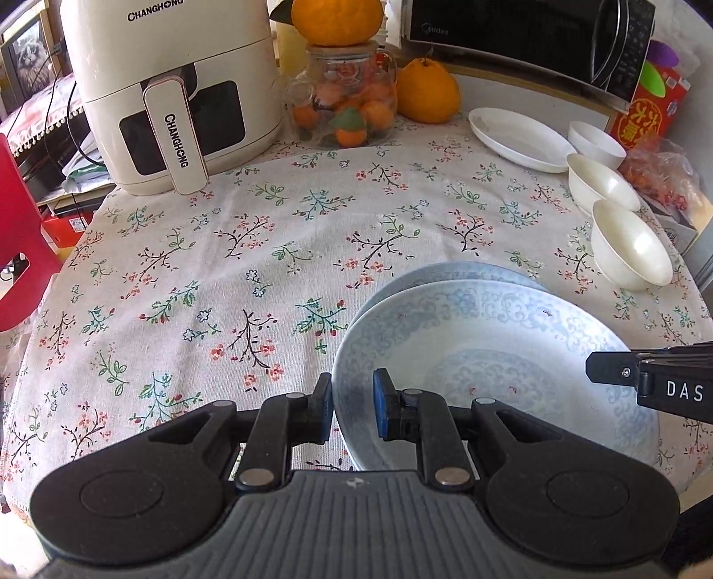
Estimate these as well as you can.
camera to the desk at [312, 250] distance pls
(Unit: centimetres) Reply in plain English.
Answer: Depth: 26.0 cm.
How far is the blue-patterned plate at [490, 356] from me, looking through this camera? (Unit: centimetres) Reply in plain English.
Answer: 18.6 cm.
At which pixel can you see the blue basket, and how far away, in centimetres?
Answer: I don't see a blue basket.
